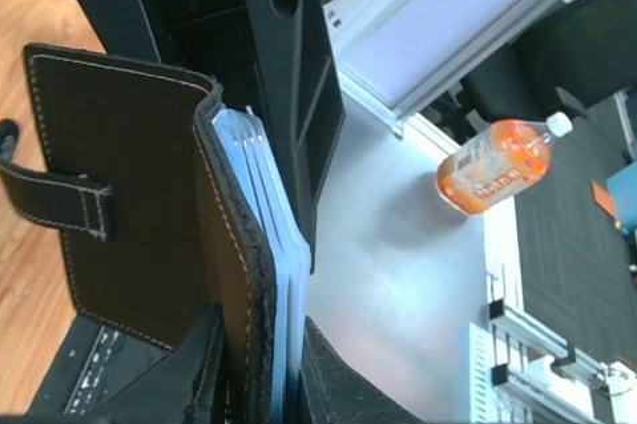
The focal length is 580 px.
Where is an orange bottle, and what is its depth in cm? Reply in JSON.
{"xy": [502, 161], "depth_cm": 83.1}
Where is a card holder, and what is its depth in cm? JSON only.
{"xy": [137, 196], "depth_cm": 17.4}
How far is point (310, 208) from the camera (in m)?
0.183
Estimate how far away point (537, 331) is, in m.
0.857
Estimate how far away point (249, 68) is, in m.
0.192
